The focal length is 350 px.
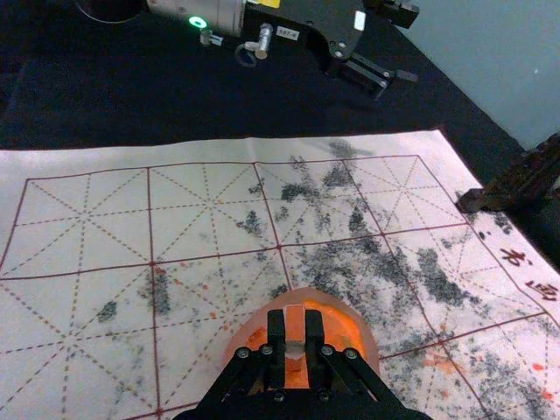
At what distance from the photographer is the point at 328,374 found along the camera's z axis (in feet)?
0.436

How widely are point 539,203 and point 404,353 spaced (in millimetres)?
236

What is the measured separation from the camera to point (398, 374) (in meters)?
0.231

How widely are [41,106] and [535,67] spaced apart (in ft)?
1.857

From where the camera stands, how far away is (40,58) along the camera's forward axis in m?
0.400

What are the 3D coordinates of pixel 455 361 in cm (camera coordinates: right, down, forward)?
(12.5, 10.7, 24.0)

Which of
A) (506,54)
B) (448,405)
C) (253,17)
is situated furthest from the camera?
(506,54)

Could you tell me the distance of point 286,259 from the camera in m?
0.275

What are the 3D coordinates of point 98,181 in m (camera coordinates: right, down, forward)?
(-0.155, -0.025, 0.295)

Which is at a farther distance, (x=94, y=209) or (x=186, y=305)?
(x=94, y=209)

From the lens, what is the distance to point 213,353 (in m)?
0.221

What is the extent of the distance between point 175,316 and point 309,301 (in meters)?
0.092

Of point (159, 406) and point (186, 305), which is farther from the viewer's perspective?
point (186, 305)

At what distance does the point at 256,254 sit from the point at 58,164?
0.194 m

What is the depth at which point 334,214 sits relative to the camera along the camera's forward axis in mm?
316

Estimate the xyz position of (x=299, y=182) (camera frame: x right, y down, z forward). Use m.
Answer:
(0.021, -0.027, 0.336)

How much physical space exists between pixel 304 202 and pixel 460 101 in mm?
329

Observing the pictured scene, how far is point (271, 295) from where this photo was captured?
25.5 centimetres

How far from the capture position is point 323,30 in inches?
10.61

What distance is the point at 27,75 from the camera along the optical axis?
14.75 inches

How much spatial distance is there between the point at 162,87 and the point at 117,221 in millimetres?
195

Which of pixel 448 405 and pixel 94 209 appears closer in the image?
pixel 448 405

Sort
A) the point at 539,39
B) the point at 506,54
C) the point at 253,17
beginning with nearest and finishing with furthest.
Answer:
the point at 253,17, the point at 539,39, the point at 506,54
